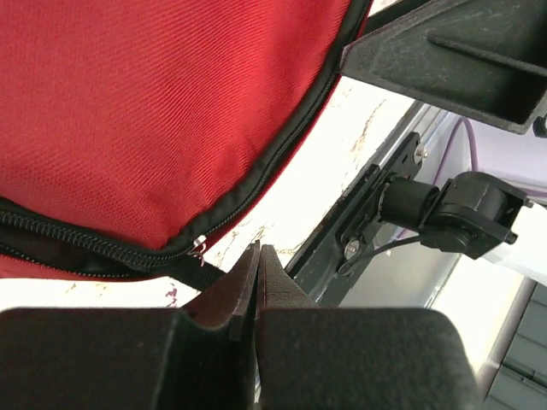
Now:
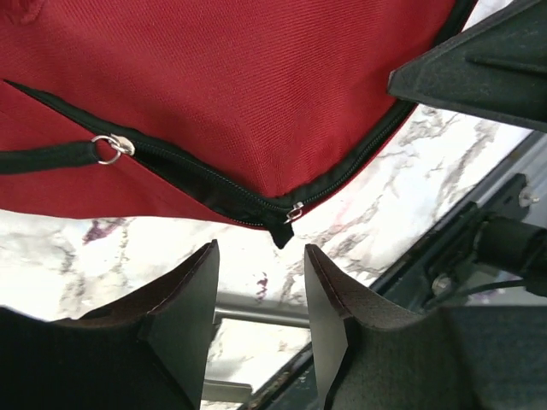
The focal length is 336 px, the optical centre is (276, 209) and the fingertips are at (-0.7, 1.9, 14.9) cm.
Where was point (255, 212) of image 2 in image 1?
[142, 268]
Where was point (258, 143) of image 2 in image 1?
[133, 187]
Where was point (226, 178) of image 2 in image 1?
[94, 235]
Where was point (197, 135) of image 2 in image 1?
[47, 192]
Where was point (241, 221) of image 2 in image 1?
[123, 275]
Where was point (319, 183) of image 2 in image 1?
[222, 207]
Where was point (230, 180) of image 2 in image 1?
[100, 238]
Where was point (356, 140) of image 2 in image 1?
[262, 146]
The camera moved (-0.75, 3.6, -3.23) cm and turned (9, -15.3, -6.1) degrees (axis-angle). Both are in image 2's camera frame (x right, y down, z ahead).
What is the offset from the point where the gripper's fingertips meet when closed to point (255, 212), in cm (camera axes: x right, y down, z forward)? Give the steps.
Match in image 1: (142, 268)
Lens distortion: small
Corrected for the turn = (142, 268) rotated by (-9, 15.3, 6.1) degrees = (227, 309)
Parallax in y = 309 - 212 = 97 px
Pixels from centre = 309 - 209 = 100 px
Depth = (focal length * move down - pixels from centre * move ahead) / parallax = (336 * 3.6 - 100 * (-3.23)) / 97 = (1209.6 - (-323)) / 97 = 1532.6 / 97 = 15.8 cm
Right of the camera = (x - centre x) * depth / focal length = (255 - 276) * 15.8 / 336 = -1.0 cm
Down from the camera = (y - centre y) * depth / focal length = (212 - 209) * 15.8 / 336 = 0.1 cm
Offset = (right, down, depth) - fingertips = (-1.0, 0.1, 15.8) - (-0.7, 1.9, 14.9) = (-0.3, -1.8, 0.9) cm
Would the fingertips close on that exact spot? no
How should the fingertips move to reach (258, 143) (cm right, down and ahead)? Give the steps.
Match in image 1: (133, 187)
Lens distortion: small
Corrected for the turn = (133, 187) rotated by (-9, 15.3, 6.1) degrees = (230, 230)
Parallax in y = 230 - 143 = 87 px
Pixels from centre = 230 - 209 = 21 px
Depth = (focal length * move down - pixels from centre * move ahead) / parallax = (336 * 3.6 - 21 * (-3.23)) / 87 = (1209.6 - (-67.83)) / 87 = 1277.43 / 87 = 14.7 cm
Right of the camera = (x - centre x) * depth / focal length = (258 - 276) * 14.7 / 336 = -0.8 cm
Down from the camera = (y - centre y) * depth / focal length = (143 - 209) * 14.7 / 336 = -2.9 cm
Offset = (right, down, depth) - fingertips = (-0.8, -2.9, 14.7) - (-0.7, 1.9, 14.9) = (-0.1, -4.8, -0.2) cm
Would the fingertips close on that exact spot? no
